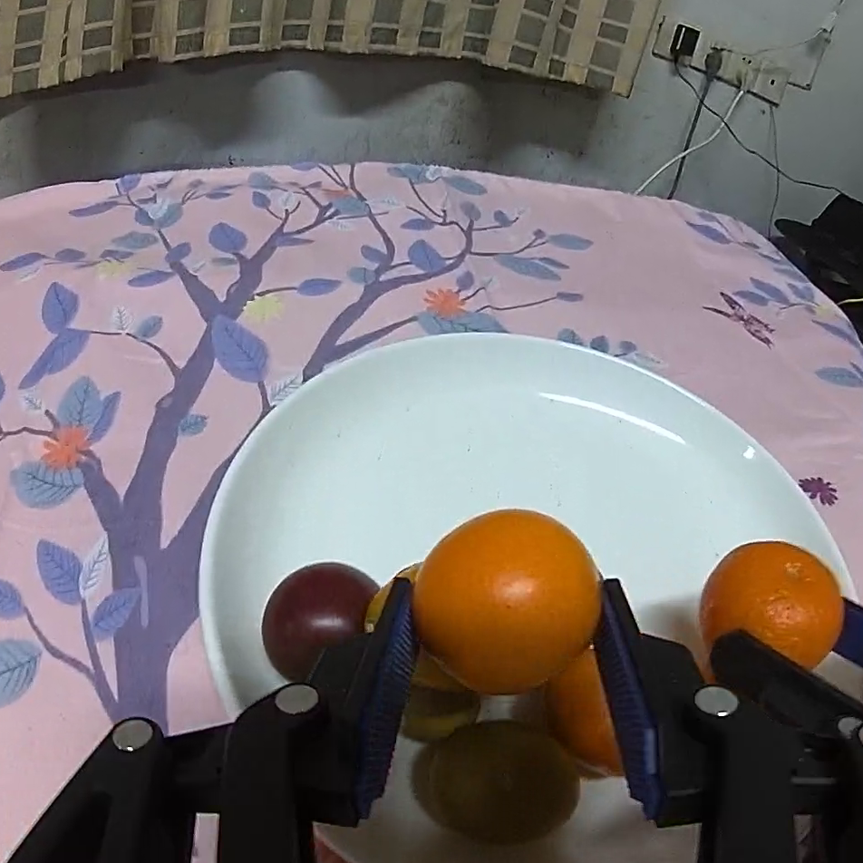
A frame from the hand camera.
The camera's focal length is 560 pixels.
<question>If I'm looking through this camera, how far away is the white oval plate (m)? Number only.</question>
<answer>0.24</answer>
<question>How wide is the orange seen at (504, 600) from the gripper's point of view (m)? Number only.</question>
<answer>0.04</answer>
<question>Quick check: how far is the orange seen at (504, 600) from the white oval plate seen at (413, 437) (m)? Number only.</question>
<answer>0.15</answer>
